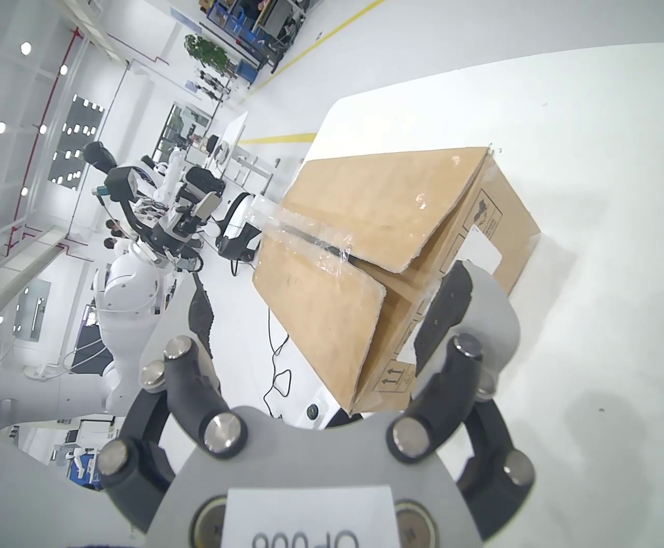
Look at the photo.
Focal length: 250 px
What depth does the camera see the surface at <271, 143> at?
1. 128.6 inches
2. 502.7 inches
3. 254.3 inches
1.
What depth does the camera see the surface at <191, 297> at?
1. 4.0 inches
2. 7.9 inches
1.
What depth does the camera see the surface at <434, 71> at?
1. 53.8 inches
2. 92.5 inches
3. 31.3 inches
1.
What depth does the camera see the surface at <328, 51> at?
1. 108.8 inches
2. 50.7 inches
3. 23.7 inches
1.
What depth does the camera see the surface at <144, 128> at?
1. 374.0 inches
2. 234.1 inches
2.
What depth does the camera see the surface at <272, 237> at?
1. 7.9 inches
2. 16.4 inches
2.
